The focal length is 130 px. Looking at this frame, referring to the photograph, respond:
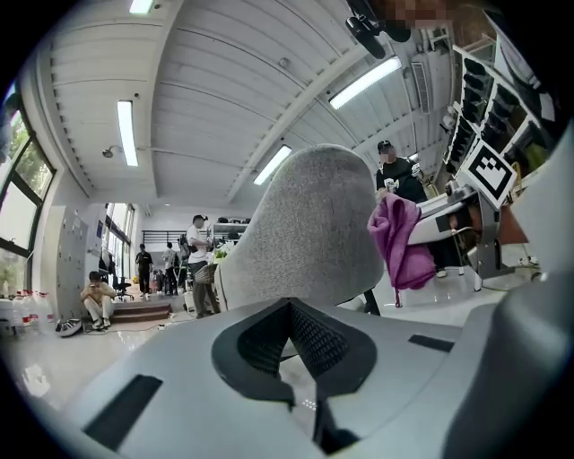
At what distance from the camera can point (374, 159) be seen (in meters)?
3.360

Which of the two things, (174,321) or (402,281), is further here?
(174,321)

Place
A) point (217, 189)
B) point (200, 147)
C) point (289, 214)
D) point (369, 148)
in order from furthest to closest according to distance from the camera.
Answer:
1. point (217, 189)
2. point (369, 148)
3. point (200, 147)
4. point (289, 214)

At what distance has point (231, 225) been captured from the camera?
10.608 ft

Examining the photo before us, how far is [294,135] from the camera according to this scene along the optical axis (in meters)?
2.368

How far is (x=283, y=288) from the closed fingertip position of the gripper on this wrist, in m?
0.090

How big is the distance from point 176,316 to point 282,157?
3.529 m

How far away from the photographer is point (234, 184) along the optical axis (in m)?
3.352

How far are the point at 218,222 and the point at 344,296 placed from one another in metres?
3.339

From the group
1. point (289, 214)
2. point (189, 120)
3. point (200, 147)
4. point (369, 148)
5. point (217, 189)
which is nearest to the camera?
point (289, 214)

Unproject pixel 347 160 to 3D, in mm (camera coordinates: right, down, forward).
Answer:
(112, -129, 220)

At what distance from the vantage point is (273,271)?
0.649 feet

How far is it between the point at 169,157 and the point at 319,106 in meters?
2.937

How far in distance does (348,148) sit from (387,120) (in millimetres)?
1117

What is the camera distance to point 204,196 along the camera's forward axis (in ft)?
11.618

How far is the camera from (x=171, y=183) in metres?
2.626

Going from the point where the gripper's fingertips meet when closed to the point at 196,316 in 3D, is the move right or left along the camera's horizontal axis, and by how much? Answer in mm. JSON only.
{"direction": "left", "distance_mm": 1520}

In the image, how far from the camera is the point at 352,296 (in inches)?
7.77

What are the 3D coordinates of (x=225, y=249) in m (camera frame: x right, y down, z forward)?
(-0.387, 0.124, 0.820)

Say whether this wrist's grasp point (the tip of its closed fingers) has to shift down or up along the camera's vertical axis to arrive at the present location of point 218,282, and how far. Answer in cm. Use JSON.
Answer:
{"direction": "down", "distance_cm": 5.5}

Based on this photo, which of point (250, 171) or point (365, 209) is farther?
point (250, 171)

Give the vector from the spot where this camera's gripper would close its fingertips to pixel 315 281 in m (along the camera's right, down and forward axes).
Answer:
(0.035, 0.023, 0.081)

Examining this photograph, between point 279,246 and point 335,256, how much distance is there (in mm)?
87

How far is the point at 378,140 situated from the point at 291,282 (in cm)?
383.5

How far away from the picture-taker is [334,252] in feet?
0.649

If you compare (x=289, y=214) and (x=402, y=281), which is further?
(x=289, y=214)

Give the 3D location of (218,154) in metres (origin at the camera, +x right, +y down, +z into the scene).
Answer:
(-1.370, -1.532, 2.370)
